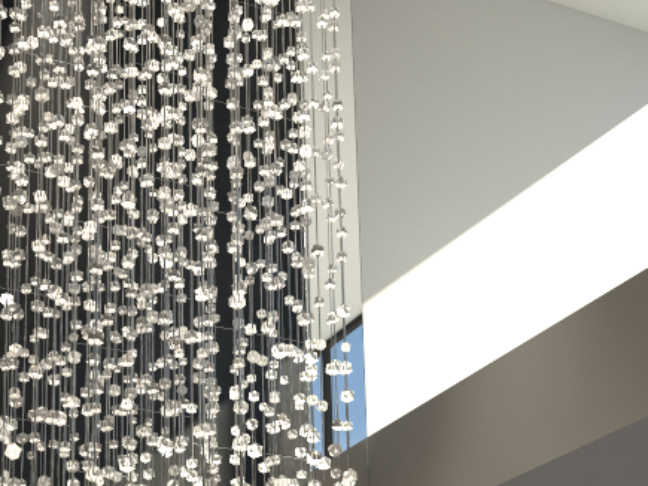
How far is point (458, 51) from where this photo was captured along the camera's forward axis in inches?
283

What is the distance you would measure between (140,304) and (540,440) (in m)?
1.57

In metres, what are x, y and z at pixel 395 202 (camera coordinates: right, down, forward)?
(0.34, -0.18, 6.56)

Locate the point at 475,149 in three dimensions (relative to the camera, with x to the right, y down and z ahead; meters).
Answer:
(0.75, -0.43, 6.96)

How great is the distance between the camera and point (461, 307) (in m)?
6.49

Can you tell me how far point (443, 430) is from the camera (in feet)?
17.6

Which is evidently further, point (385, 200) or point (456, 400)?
point (385, 200)

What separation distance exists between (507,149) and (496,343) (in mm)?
1093

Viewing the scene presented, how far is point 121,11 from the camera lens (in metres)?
5.32

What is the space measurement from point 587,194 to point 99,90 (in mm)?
3815

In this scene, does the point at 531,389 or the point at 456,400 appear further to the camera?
the point at 456,400

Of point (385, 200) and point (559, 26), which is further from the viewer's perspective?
point (559, 26)

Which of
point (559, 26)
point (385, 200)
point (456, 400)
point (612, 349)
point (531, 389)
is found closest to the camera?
point (612, 349)

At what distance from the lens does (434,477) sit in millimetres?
5345

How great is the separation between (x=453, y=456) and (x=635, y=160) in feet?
9.22

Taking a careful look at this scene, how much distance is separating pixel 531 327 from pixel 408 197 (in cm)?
88

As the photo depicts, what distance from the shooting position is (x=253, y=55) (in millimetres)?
6503

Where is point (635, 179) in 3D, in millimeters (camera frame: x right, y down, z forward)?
(1649, -290, 7451)

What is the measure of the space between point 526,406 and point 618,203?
8.65ft

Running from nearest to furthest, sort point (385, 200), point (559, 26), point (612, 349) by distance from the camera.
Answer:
1. point (612, 349)
2. point (385, 200)
3. point (559, 26)

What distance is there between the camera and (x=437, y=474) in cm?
533

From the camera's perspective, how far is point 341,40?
22.4ft

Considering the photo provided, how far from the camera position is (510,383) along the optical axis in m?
5.04
